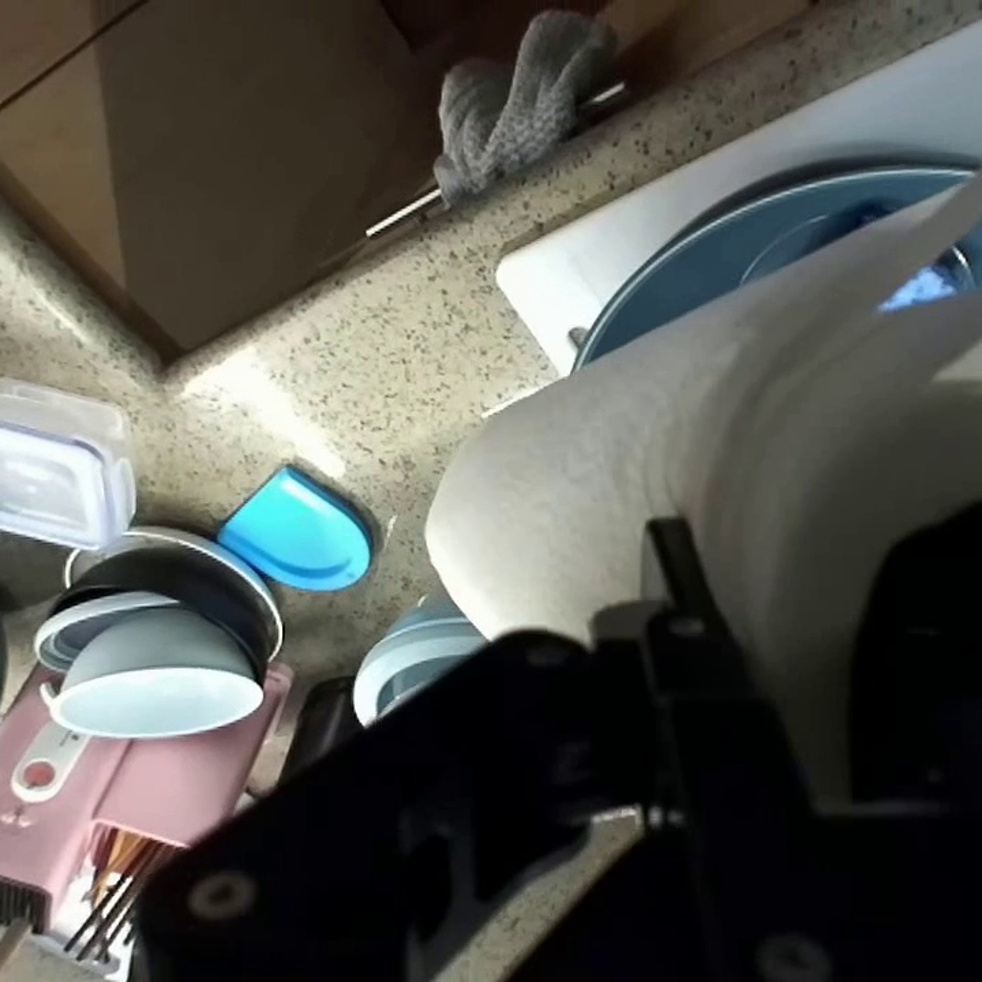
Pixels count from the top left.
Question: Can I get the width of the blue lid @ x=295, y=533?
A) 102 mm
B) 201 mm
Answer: A)

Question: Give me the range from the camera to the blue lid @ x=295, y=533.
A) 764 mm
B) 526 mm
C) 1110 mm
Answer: A)

